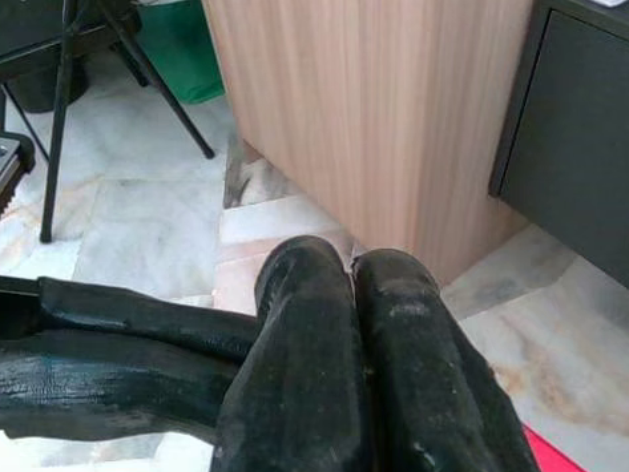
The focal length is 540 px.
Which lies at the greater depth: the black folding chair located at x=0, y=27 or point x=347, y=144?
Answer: the black folding chair located at x=0, y=27
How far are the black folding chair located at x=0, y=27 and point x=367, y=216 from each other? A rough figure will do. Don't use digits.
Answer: seventy-one centimetres
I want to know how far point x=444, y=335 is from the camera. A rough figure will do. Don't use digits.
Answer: seven centimetres
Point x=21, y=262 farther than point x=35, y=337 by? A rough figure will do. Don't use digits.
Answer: ninety-nine centimetres
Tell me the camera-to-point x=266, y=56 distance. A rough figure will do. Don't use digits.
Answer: eighty-seven centimetres
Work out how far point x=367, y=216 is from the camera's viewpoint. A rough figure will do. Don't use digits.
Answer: eighty-seven centimetres
